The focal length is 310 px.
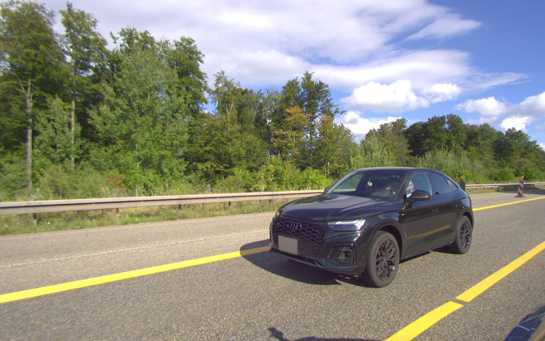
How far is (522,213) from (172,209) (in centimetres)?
1316

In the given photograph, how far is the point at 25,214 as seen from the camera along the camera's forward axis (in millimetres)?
8249

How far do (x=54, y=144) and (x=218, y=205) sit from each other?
13446mm

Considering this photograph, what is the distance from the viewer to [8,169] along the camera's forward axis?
20175 millimetres

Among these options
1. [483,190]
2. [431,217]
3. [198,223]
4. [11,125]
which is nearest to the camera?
[431,217]

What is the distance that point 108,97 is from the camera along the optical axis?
20097mm

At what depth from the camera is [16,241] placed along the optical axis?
22.0 ft

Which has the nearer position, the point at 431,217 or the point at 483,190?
the point at 431,217

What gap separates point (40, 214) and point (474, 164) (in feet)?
227

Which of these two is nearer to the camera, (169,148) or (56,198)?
(56,198)

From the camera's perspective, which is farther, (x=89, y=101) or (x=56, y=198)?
(x=89, y=101)

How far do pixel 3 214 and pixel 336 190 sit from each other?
8169 millimetres

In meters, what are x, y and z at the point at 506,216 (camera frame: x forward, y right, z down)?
(10.83, 8.38, 1.59)

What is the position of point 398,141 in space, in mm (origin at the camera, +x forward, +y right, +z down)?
(77675, 32109, -6976)

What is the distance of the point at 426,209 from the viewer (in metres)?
4.80

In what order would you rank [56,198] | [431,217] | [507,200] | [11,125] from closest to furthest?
[431,217] < [56,198] < [507,200] < [11,125]

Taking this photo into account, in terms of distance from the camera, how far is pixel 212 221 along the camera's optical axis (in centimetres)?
957

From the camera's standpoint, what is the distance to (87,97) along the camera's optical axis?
52.5m

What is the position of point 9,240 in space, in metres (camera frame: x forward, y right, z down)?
(6.67, -5.59, 1.44)

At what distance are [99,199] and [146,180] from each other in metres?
10.8

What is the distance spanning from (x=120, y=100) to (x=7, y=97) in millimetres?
37062

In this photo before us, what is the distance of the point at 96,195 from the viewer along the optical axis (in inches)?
415

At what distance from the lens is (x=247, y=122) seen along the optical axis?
7400 cm
